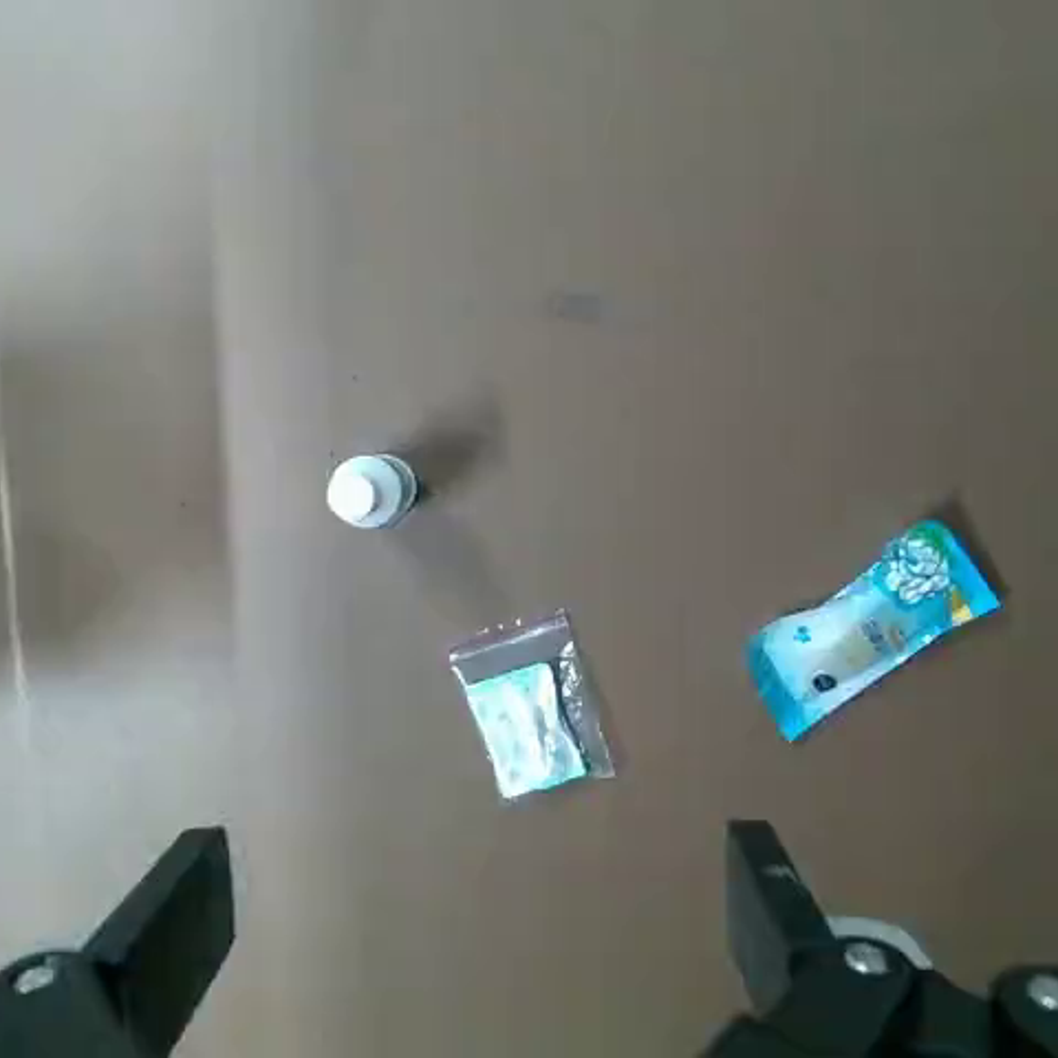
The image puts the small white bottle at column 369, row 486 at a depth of 51.8 cm.
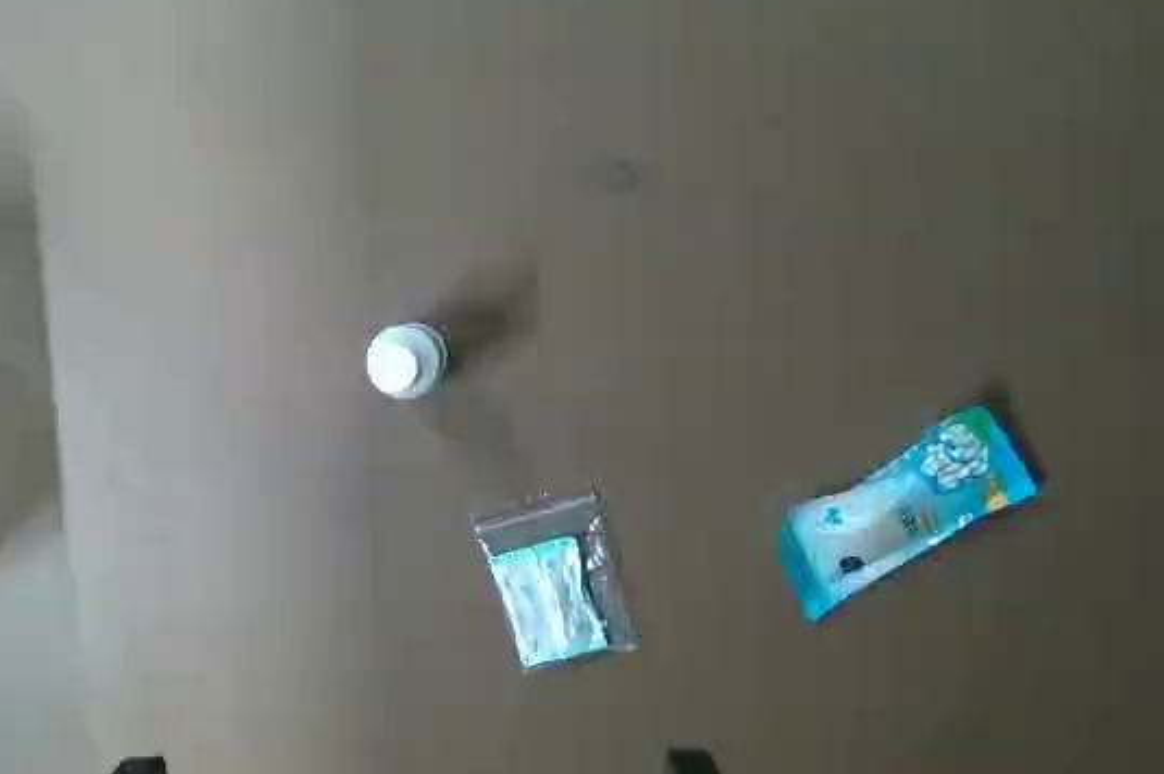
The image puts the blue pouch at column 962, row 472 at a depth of 56.8 cm.
